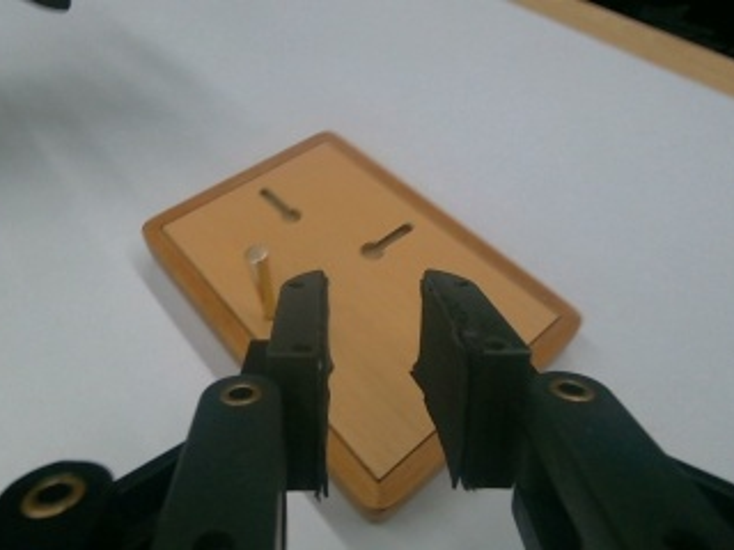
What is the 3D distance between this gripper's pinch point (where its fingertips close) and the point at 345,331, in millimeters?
95

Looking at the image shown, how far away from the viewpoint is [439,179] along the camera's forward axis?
11.61 inches

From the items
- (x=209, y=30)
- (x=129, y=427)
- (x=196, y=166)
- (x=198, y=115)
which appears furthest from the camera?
(x=209, y=30)

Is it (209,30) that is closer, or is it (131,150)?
(131,150)

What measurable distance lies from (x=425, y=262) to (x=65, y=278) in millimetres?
178

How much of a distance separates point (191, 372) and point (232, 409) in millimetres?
159

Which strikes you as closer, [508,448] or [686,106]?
[508,448]

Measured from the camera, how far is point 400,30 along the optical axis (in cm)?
40.3

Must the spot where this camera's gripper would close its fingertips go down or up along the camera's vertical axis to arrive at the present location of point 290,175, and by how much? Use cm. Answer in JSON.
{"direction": "up", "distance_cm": 5.9}

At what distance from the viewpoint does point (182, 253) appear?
228mm

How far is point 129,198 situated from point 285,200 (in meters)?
0.10

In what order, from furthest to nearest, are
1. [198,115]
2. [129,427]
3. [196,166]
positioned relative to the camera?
[198,115] → [196,166] → [129,427]

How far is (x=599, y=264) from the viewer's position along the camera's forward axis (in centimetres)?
26.1

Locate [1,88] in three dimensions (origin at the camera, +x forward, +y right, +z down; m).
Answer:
(0.335, -0.261, -0.133)

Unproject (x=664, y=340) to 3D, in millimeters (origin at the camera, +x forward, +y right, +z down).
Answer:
(235, 134, 30)

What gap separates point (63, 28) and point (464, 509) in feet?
1.49

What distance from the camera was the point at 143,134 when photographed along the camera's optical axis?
0.31 meters

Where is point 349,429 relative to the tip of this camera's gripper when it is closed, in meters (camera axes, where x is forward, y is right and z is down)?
(0.068, -0.007, 0.050)

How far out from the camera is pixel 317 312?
0.291 ft

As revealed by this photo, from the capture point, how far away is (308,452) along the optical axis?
0.08 m

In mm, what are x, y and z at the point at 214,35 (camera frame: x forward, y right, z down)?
(389, -122, -192)

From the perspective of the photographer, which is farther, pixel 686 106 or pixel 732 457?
pixel 686 106

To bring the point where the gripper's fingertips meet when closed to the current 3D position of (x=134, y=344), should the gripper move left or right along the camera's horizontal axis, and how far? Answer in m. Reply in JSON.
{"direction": "left", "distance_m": 0.106}

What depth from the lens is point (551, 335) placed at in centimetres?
20.8

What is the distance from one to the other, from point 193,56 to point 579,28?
313mm

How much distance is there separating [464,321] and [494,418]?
0.63 inches

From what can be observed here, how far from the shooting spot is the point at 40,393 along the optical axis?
0.663 feet
